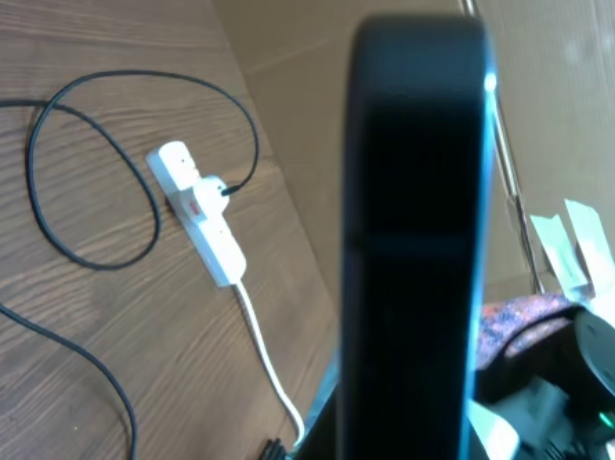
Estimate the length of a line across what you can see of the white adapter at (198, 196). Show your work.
Physical size ≈ 20.3 cm
Edge pixels: (168, 142), (242, 273)
Apparent size = √((242 − 168)² + (273 − 142)²) = 150 px
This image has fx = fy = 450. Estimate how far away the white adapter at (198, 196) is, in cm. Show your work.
Distance from the camera = focal length × physical size ÷ apparent size = 450 × 20.3 ÷ 150 = 60.9 cm
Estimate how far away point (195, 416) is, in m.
0.532
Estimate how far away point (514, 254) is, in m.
0.922
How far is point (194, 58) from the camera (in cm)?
72.1
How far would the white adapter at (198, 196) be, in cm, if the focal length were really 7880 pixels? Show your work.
Distance from the camera = focal length × physical size ÷ apparent size = 7880 × 20.3 ÷ 150 = 1066.4 cm
